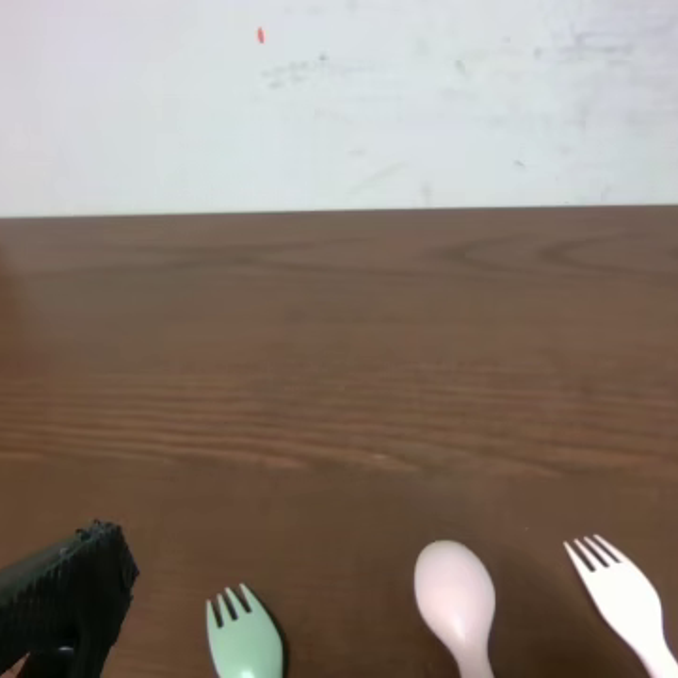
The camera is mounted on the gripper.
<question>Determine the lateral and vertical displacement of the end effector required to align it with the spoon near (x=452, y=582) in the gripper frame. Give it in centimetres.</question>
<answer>You'd move 1.9cm right and 13.6cm down.</answer>
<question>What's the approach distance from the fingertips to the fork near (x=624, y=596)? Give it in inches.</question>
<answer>4.4in forward.</answer>
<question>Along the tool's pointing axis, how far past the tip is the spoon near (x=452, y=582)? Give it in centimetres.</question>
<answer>Estimated 11.8cm.</answer>
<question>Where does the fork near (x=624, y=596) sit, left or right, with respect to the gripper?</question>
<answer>Right, judging by the image.</answer>
